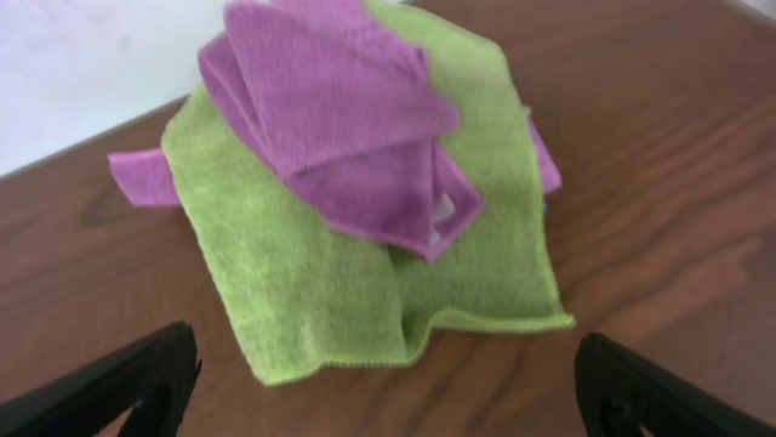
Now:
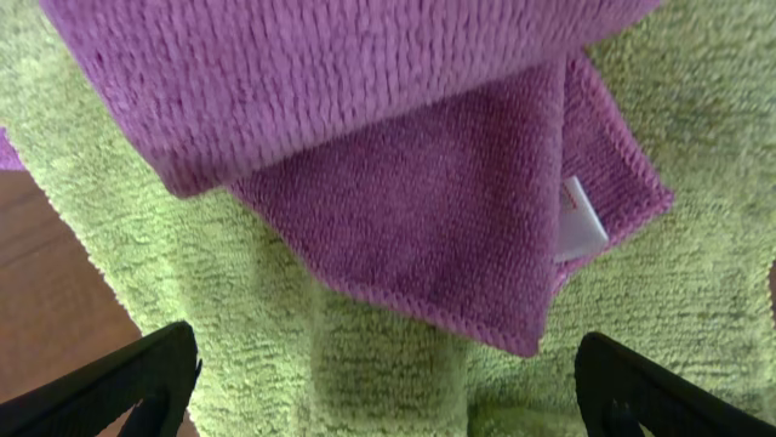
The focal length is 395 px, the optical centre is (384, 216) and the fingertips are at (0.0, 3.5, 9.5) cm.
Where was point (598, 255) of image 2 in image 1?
[462, 233]
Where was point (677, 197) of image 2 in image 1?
[492, 207]
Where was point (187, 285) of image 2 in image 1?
[253, 253]
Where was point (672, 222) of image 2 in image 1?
[494, 221]
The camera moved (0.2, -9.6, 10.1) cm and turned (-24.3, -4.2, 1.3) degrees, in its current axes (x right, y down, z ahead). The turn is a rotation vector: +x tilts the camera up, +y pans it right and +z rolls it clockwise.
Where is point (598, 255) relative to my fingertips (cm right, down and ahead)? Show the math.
Match in image 1: (462, 233)
Lens distortion: small
With the camera's turn undone = (462, 233) rotated by (24.3, 4.2, -1.3) degrees = (499, 54)
Parallax in y = 54 - 255 = -201 px
Pixels from centre = 54 - 216 = -162 px
Depth = (focal length × move down - pixels from centre × move ahead) / parallax = (395 × (-9.6) - (-162) × 10.1) / (-201) = (-3792 - (-1636.2)) / (-201) = -2155.8 / (-201) = 10.7 cm
Right of the camera = (x - centre x) × depth / focal length = (598 - 384) × 10.7 / 395 = 5.8 cm
Down from the camera = (y - centre y) × depth / focal length = (255 - 216) × 10.7 / 395 = 1.1 cm
Offset = (right, down, depth) - fingertips = (5.8, 1.1, 10.7) - (0.0, 3.5, 9.5) = (5.8, -2.4, 1.2) cm
If I closed now, would that point be between the fingertips? no
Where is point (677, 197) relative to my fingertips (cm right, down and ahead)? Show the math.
Match in image 1: (492, 207)
Lens distortion: small
With the camera's turn undone = (492, 207) rotated by (24.3, 4.2, -1.3) degrees = (536, 21)
Parallax in y = 21 - 197 = -176 px
Pixels from centre = 21 - 216 = -195 px
Depth = (focal length × move down - pixels from centre × move ahead) / parallax = (395 × (-9.6) - (-195) × 10.1) / (-176) = (-3792 - (-1969.5)) / (-176) = -1822.5 / (-176) = 10.4 cm
Right of the camera = (x - centre x) × depth / focal length = (677 - 384) × 10.4 / 395 = 7.7 cm
Down from the camera = (y - centre y) × depth / focal length = (197 - 216) × 10.4 / 395 = -0.5 cm
Offset = (right, down, depth) - fingertips = (7.7, -0.5, 10.4) - (0.0, 3.5, 9.5) = (7.7, -4.0, 0.9) cm
If I closed now, would that point be between the fingertips? no
